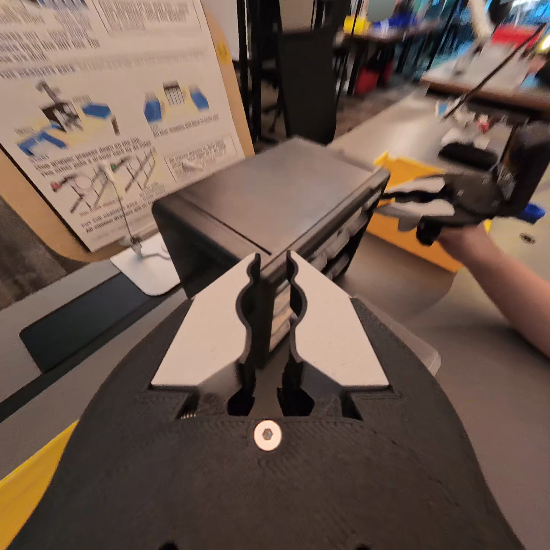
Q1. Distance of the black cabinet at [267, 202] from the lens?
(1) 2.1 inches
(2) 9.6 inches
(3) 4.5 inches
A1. (2)

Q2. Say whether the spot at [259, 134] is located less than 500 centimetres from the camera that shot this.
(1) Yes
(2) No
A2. (1)

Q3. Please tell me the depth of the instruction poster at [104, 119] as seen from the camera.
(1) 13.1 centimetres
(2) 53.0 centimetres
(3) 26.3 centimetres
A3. (3)

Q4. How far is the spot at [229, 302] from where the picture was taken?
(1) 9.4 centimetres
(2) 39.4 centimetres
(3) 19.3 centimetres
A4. (1)

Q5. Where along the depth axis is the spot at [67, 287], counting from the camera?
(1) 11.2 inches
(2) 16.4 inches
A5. (2)

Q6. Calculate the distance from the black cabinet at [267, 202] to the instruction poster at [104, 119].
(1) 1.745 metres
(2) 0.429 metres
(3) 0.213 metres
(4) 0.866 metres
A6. (3)

